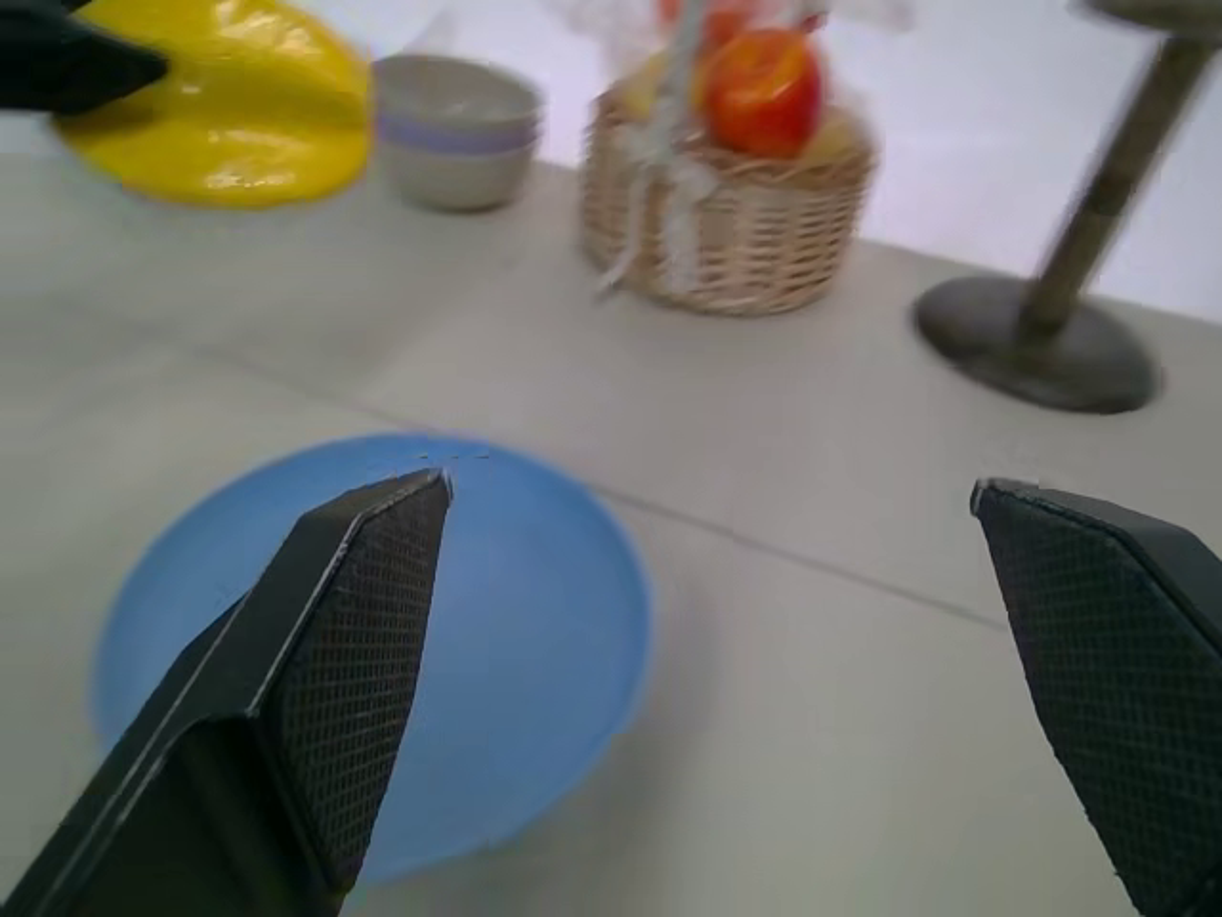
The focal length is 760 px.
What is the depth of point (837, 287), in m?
0.561
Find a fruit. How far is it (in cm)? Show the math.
Location: (766, 81)
Edges: (707, 93), (821, 93)
Span in pixels = 821 − 707 = 114 px
Physical span ≈ 6.5 cm
Depth = focal length × physical span ÷ span in pixels = 760 × 6.5 ÷ 114 = 43.3 cm
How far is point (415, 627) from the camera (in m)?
0.090
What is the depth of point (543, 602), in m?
0.291
